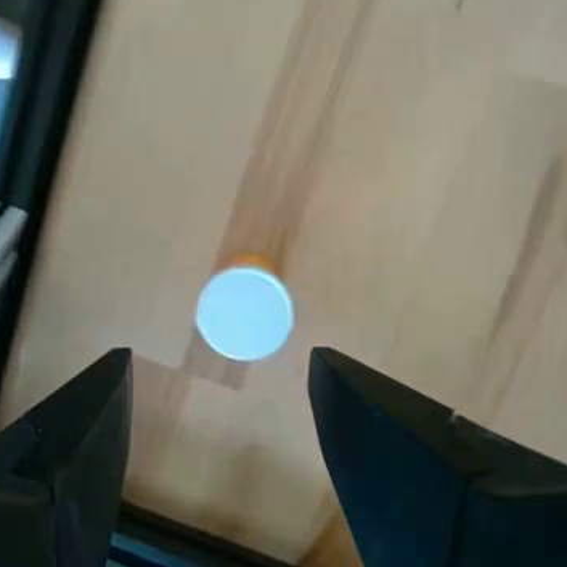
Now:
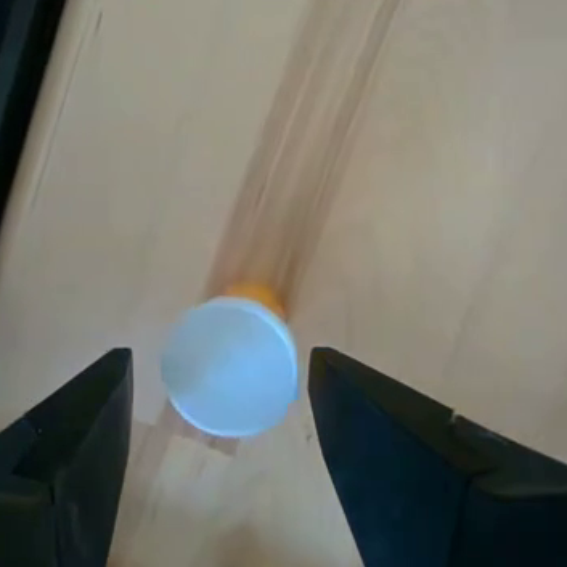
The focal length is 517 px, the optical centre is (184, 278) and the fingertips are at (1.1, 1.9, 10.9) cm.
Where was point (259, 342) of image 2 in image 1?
[264, 296]
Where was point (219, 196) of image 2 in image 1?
[225, 188]
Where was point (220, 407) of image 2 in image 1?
[240, 341]
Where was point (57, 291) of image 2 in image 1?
[94, 268]
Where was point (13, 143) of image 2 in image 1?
[55, 147]
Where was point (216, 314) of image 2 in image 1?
[236, 278]
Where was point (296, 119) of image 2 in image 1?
[283, 127]
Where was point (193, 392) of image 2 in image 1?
[216, 332]
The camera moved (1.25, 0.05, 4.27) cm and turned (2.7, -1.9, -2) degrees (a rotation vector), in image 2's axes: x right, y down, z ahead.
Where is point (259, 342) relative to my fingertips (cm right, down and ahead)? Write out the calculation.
Match in image 1: (264, 296)
Lens distortion: small
Without the rotation = (264, 296) rotated by (-2.7, 1.9, 2) degrees = (281, 324)
Disparity in x = 281 - 259 = 22 px
Pixels from centre = 281 - 184 = 97 px
Depth = (focal length · move right - pixels from centre · move ahead) / disparity = (517 · 1.25 - 97 · 4.27) / 22 = (646.25 - 414.19) / 22 = 232.06 / 22 = 10.5 cm
Right of the camera = (x - centre x) · depth / focal length = (259 - 184) · 10.5 / 517 = 1.5 cm
Down from the camera = (y - centre y) · depth / focal length = (342 - 278) · 10.5 / 517 = 1.3 cm
Offset = (right, down, depth) - fingertips = (1.5, 1.3, 10.5) - (1.1, 1.9, 10.9) = (0.4, -0.6, -0.4) cm
If I closed now, would that point be between the fingertips? yes
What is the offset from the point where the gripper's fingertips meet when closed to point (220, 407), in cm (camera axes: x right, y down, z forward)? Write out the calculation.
Match in image 1: (240, 341)
Lens distortion: small
Without the rotation = (240, 341) rotated by (-2.7, 1.9, 2) degrees = (255, 368)
Disparity in y = 368 - 407 = -39 px
Pixels from centre = 368 - 278 = 90 px
Depth = (focal length · move down - pixels from centre · move ahead) / disparity = (517 · 0.05 - 90 · 4.27) / (-39) = (25.85 - 384.3) / (-39) = -358.45 / (-39) = 9.2 cm
Right of the camera = (x - centre x) · depth / focal length = (220 - 184) · 9.2 / 517 = 0.6 cm
Down from the camera = (y - centre y) · depth / focal length = (407 - 278) · 9.2 / 517 = 2.3 cm
Offset = (right, down, depth) - fingertips = (0.6, 2.3, 9.2) - (1.1, 1.9, 10.9) = (-0.5, 0.4, -1.7) cm
If I closed now, would that point be between the fingertips? yes
